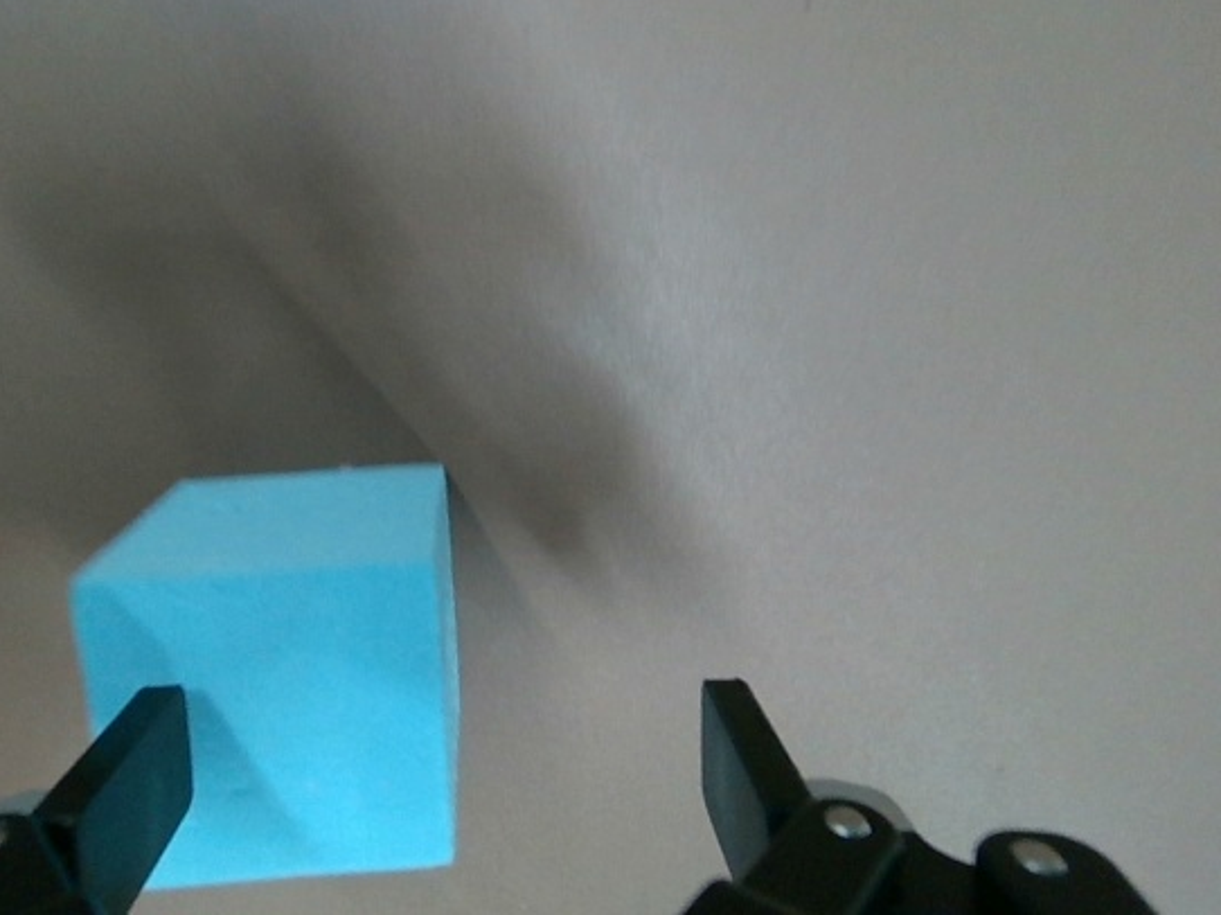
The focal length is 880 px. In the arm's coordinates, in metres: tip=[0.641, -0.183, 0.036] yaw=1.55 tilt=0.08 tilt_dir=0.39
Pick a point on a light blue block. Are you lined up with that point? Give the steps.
Light blue block: at (291, 598)
Going straight down, the gripper lands at: (447, 695)
Error right in the picture: about -0.025 m
Error up in the picture: about 0.028 m
Picture right, in the arm's axes = (cos(yaw), sin(yaw)) = (cos(1.55), sin(1.55)) = (0.021, 1.000)
Picture up, in the arm's axes = (-sin(yaw), cos(yaw)) = (-1.000, 0.021)
Move = error right * picture right + error up * picture up = -0.025 * (0.021, 1.000) + 0.028 * (-1.000, 0.021) = (-0.029, -0.024) m
New position = tip + move = (0.641, -0.183) + (-0.029, -0.024) = (0.612, -0.207) m
Distance to move = sqrt((-0.029)^2 + (-0.024)^2) = 0.038 m
Lined up (within 0.02 m)? 0.038 >= 0.02, so no
